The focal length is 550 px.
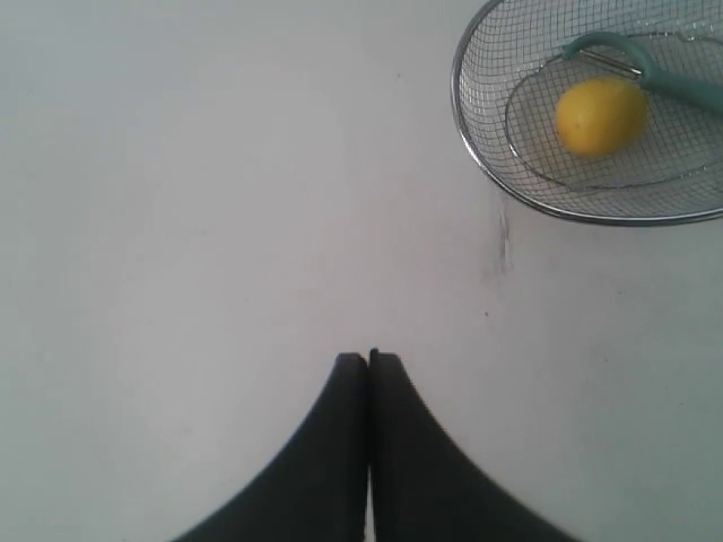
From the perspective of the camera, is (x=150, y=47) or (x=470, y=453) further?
(x=150, y=47)

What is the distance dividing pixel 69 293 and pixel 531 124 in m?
0.385

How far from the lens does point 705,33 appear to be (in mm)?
451

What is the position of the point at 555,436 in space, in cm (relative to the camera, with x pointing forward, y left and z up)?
(39.4, -13.7, -13.4)

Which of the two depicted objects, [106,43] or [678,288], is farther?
[106,43]

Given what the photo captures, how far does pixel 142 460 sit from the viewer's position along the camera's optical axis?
397 millimetres

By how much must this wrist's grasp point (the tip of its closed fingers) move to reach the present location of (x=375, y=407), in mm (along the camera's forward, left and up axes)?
(-27, -1, 5)

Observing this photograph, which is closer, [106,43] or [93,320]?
[93,320]

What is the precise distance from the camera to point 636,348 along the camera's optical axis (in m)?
0.408

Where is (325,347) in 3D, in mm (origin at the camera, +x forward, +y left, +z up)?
(414, 25, -75)

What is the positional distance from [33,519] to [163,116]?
1.029 ft

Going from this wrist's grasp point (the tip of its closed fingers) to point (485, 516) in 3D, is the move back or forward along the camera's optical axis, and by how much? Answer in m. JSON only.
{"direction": "back", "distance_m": 0.056}

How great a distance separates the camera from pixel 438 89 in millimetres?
466

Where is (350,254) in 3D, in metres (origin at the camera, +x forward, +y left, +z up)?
(0.432, 0.007, -0.007)

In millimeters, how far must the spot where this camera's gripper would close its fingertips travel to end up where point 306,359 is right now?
300

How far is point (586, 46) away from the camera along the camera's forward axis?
0.449 meters

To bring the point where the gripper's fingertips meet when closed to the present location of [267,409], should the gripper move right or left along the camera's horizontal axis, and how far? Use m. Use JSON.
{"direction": "left", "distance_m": 0.069}

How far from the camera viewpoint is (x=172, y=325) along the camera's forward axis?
42.1 centimetres

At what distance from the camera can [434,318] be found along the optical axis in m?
0.418

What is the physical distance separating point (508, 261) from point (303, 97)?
215 millimetres

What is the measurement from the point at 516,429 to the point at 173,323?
263 millimetres

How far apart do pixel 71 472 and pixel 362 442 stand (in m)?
0.391

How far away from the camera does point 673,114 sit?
44.7 cm

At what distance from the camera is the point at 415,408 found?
0.091 m

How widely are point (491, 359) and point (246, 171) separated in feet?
0.791
